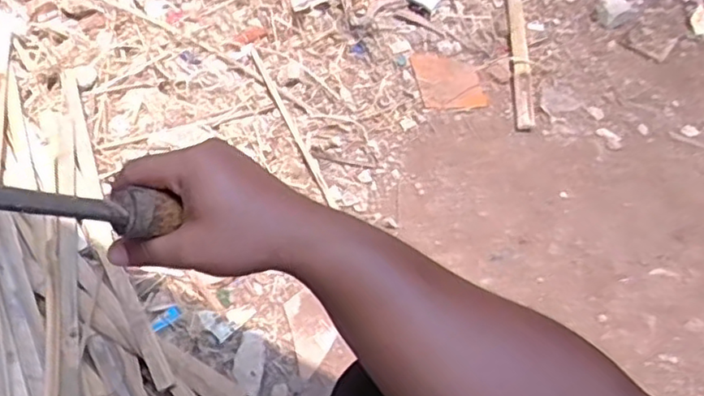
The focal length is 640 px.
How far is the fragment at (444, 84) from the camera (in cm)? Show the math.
Edge pixels: (409, 57), (487, 105)
Physical size ≈ 18.2 cm
Size in pixels = sqrt((487 - 409)^2 + (105 - 57)^2) = 92 px
Depth = focal length * physical size / size in pixels = 640 * 18.2 / 92 = 126.6 cm
